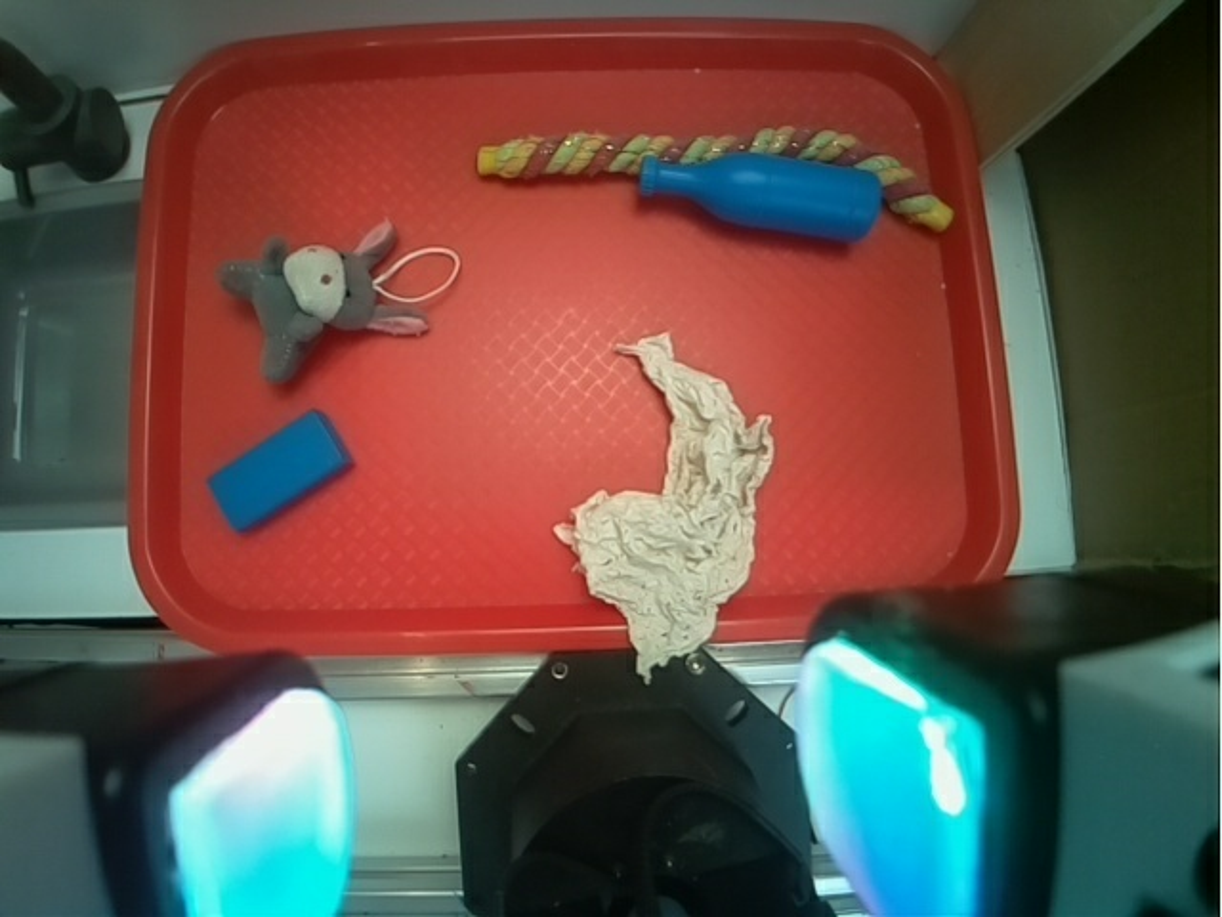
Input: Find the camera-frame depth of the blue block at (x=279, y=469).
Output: 27.7 cm
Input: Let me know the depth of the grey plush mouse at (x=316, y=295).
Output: 26.6 cm
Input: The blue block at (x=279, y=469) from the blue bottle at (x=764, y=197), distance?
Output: 24.8 cm
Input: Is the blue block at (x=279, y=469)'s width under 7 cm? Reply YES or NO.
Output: YES
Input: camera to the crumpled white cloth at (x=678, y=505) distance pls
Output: 27.9 cm
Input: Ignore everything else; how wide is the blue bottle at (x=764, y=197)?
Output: 3.2 cm
